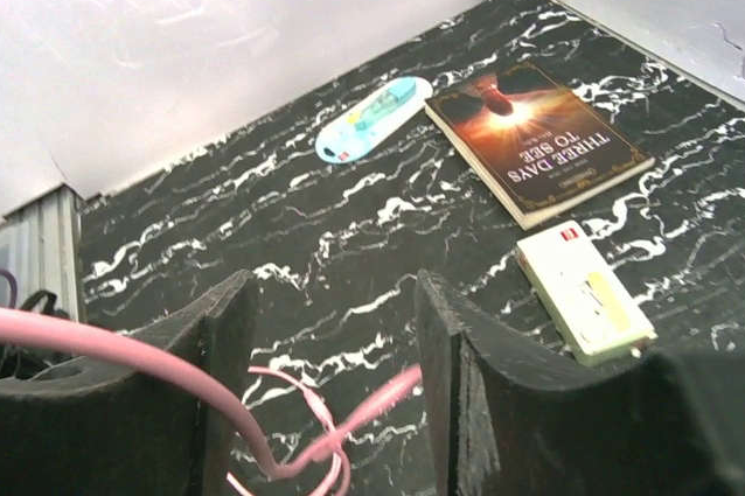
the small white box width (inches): 2.4
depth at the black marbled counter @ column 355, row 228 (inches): 21.2
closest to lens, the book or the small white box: small white box
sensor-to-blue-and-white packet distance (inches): 24.6
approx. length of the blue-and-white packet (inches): 6.7
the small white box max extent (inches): 4.5
